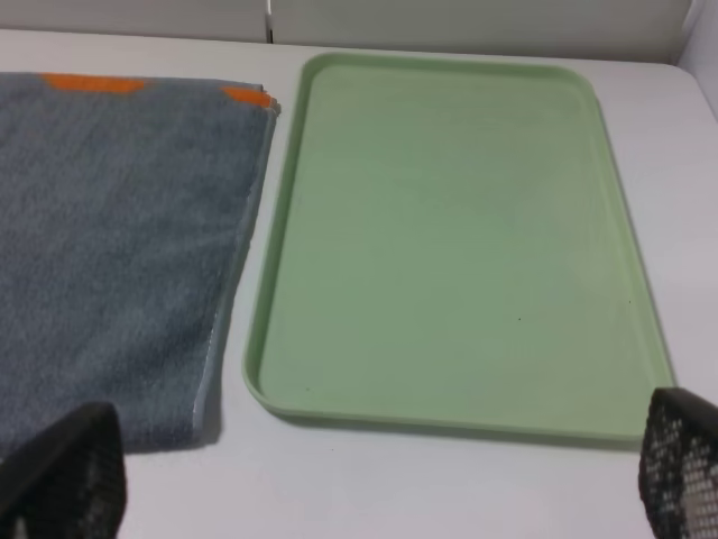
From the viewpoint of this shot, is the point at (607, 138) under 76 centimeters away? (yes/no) yes
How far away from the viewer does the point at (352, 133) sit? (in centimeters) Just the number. 57.6
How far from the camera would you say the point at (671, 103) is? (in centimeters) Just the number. 63.2
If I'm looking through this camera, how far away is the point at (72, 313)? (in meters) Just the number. 0.427
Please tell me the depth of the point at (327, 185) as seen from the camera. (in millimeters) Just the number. 531
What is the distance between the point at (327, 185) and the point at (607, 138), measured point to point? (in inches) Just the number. 9.8
